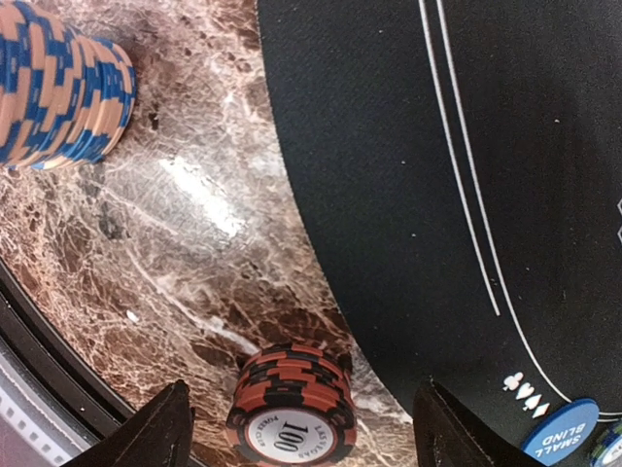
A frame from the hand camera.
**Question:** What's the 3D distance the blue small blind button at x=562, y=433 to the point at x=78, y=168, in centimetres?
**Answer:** 23.4cm

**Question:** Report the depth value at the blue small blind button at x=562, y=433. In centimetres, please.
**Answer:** 10.7cm

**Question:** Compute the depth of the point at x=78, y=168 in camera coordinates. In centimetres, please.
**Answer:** 9.2cm

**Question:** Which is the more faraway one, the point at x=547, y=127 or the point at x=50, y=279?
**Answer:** the point at x=50, y=279

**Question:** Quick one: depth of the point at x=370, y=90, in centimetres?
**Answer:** 8.1cm

